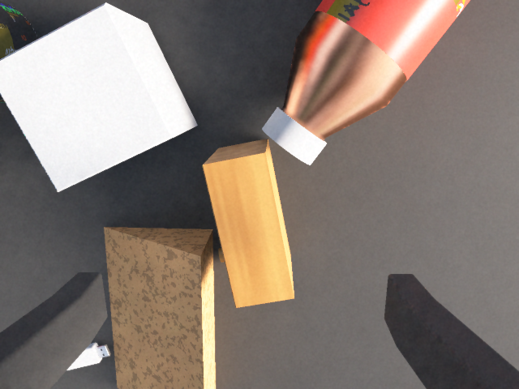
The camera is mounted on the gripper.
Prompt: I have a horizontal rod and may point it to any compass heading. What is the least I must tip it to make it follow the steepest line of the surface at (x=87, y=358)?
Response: 0 deg.

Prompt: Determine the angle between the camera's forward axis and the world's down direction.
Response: 14 deg.

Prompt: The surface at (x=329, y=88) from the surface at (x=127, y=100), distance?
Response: 0.085 meters.

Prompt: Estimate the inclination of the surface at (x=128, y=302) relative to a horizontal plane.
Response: 32 deg.

